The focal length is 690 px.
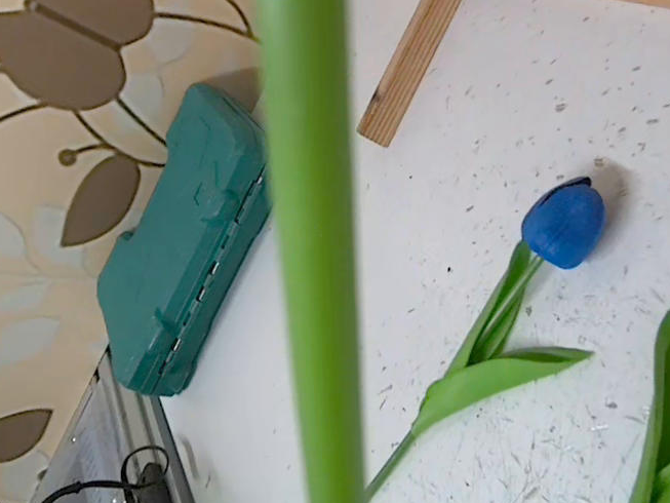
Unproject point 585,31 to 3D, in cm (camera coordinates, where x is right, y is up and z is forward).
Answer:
(14.1, 11.6, 37.4)

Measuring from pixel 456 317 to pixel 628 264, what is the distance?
0.108 meters

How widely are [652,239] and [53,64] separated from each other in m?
0.566

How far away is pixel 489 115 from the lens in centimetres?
41.7

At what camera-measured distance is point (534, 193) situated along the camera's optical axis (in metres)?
0.374

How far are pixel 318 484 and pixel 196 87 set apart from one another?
2.193 feet

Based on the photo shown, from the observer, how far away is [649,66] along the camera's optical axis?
0.336 metres

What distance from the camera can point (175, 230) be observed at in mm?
624

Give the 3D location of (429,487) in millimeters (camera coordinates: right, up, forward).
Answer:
(52, -117, 383)

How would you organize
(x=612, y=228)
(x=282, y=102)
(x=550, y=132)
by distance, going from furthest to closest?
1. (x=550, y=132)
2. (x=612, y=228)
3. (x=282, y=102)

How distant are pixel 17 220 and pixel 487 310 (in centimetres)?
53.9

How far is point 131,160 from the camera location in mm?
732

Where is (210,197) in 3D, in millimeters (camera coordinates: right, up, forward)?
(-104, 45, 590)

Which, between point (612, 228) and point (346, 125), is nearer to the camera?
point (346, 125)

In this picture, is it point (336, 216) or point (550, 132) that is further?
point (550, 132)

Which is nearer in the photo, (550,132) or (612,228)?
(612,228)

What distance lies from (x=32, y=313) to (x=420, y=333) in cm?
51.3

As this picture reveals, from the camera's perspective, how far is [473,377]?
0.360 metres

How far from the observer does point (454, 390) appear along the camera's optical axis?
0.369m

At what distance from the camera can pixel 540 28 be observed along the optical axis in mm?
402

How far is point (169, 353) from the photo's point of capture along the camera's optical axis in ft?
2.013

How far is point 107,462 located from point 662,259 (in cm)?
58.2

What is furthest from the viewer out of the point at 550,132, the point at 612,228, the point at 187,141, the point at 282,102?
the point at 187,141
